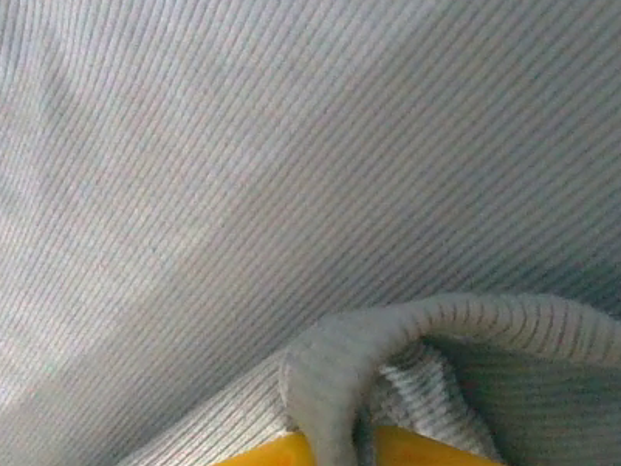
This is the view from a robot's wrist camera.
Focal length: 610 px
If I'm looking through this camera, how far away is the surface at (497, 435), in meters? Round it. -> The depth is 0.10 m.
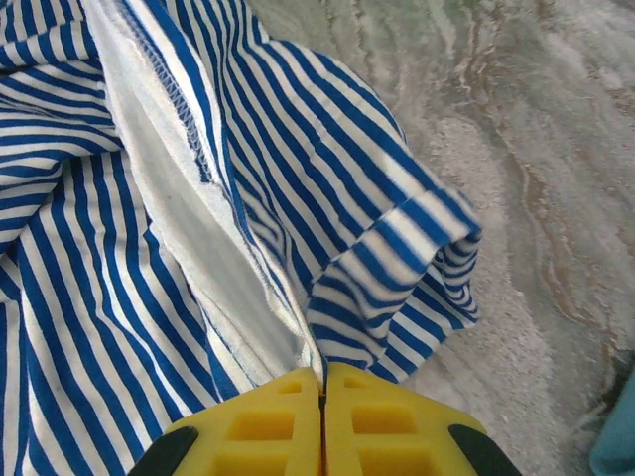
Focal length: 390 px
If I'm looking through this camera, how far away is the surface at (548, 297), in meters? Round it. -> The depth is 0.19 m.
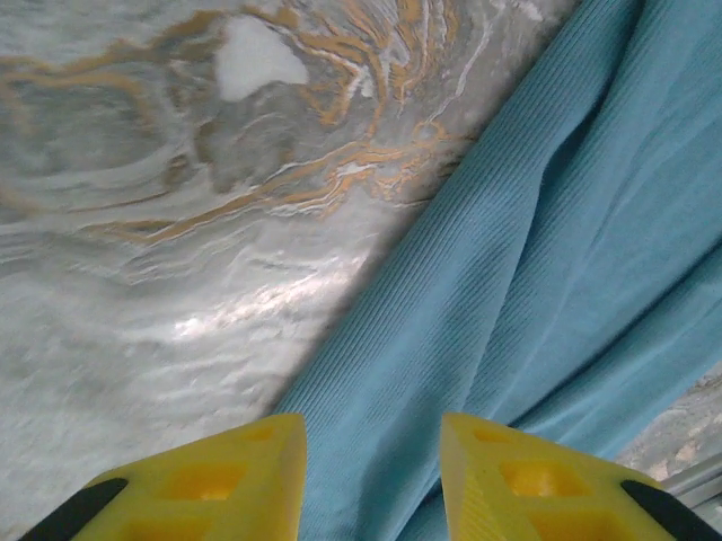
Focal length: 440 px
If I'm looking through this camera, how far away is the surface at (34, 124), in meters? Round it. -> The depth is 0.10 m.
